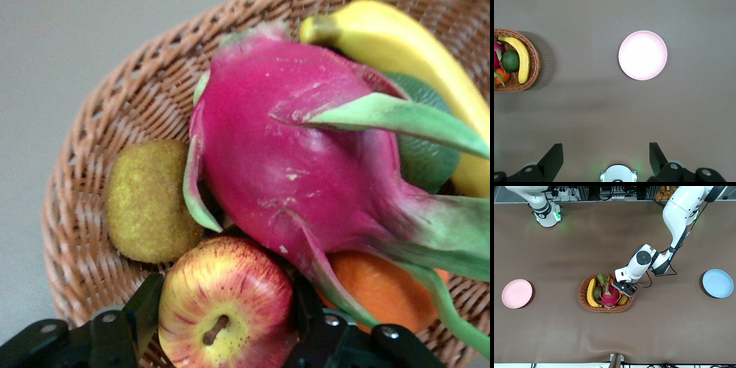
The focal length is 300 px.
(1) What's the depth of the point at (284, 145) in this frame in mm? A rough figure will do. Say it as you would aloud.
Solution: one hundred seventeen millimetres
(2) Does the small orange fruit at pixel (375, 287) lie beyond 200 millimetres of the camera?
Solution: no
(3) How far into the scene is the pink dragon fruit at pixel (306, 169), counting from the camera in mm? A rough figure will do. Say it as you would aloud.
Solution: one hundred seventeen millimetres
(4) how far away is the small orange fruit at pixel (375, 287) from the brown kiwi at pixel (149, 199)
Answer in mm. A rough figure will do. Say it as you would aloud.
Solution: one hundred twenty millimetres
(5) Of the point at (173, 13) and the point at (377, 82), which one is farther from the camera?
Solution: the point at (173, 13)
